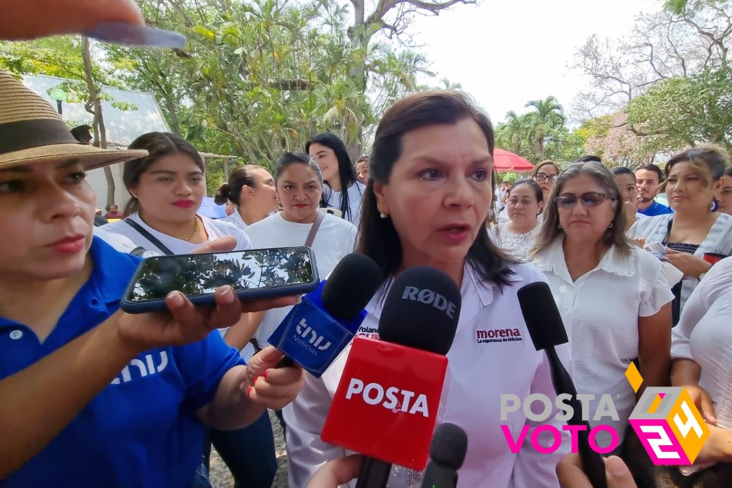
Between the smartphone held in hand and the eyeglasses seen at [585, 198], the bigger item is the smartphone held in hand.
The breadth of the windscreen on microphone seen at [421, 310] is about 2.6 in.
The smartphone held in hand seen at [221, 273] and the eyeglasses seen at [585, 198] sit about 33.4 in from each other.
